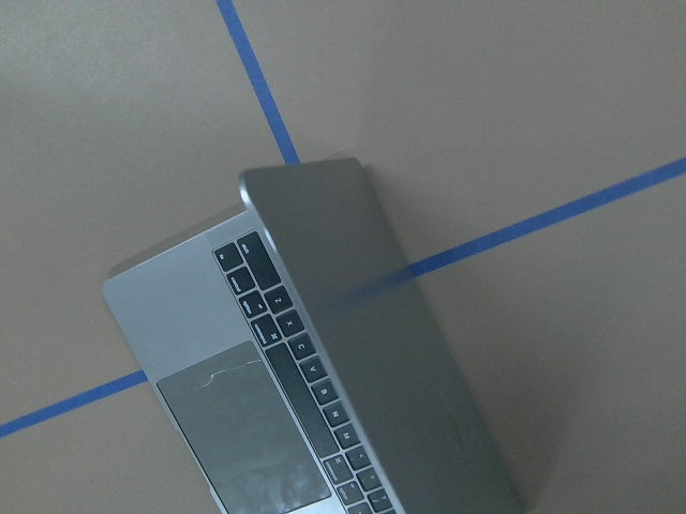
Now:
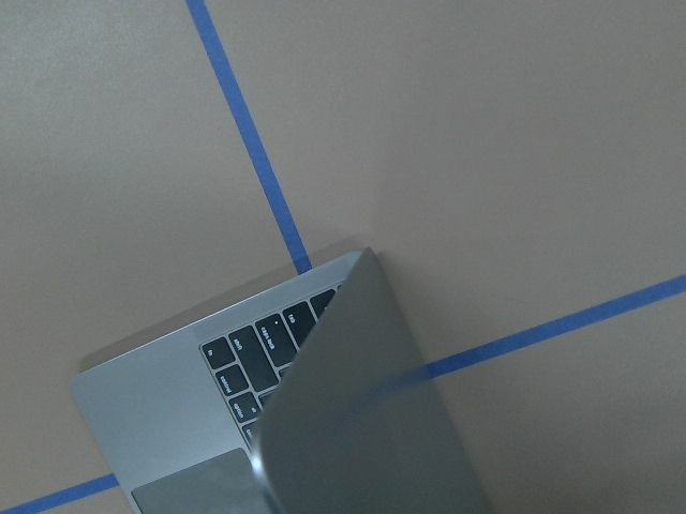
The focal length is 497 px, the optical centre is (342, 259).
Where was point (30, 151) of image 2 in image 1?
[65, 86]
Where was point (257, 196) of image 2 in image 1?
[259, 118]
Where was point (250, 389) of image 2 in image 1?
[256, 288]
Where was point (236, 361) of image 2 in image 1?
[244, 263]
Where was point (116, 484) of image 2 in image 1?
[144, 379]
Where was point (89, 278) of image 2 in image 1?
[117, 197]
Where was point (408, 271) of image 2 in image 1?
[392, 181]
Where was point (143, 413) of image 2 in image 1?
[165, 313]
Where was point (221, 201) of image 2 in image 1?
[228, 124]
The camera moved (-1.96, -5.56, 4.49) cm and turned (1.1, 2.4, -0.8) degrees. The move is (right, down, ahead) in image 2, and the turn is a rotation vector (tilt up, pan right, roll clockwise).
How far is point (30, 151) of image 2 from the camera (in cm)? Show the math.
Same point in image 1: (65, 86)
Lens distortion: small
Corrected for the turn = (65, 86) rotated by (-1.1, -2.4, 0.8) degrees = (41, 88)
Disparity in y = 88 - 151 = -63 px
Pixels from centre = 88 - 259 = -171 px
Depth = (focal length × move down - pixels from centre × move ahead) / disparity = (497 × (-5.56) - (-171) × 4.49) / (-63) = (-2763.32 - (-767.79)) / (-63) = -1995.53 / (-63) = 31.7 cm
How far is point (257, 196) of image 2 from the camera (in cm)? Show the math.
Same point in image 1: (259, 118)
Lens distortion: small
Corrected for the turn = (259, 118) rotated by (-1.1, -2.4, 0.8) degrees = (240, 126)
Disparity in y = 126 - 196 = -70 px
Pixels from centre = 126 - 259 = -133 px
Depth = (focal length × move down - pixels from centre × move ahead) / disparity = (497 × (-5.56) - (-133) × 4.49) / (-70) = (-2763.32 - (-597.17)) / (-70) = -2166.15 / (-70) = 30.9 cm
